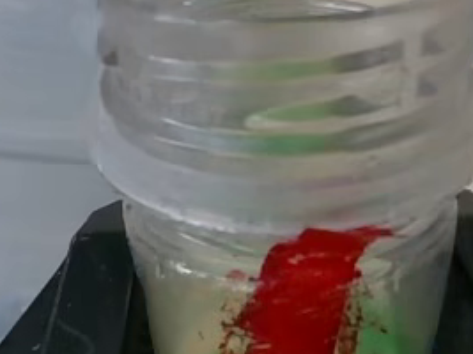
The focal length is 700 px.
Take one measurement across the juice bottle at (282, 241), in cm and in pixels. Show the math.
Physical size ≈ 3.2 cm
Opposite edges: (130, 241), (452, 241)
Size in pixels = 452 − 130 = 322 px
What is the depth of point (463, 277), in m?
0.069
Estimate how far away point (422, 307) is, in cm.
6.7
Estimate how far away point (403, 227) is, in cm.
6.2
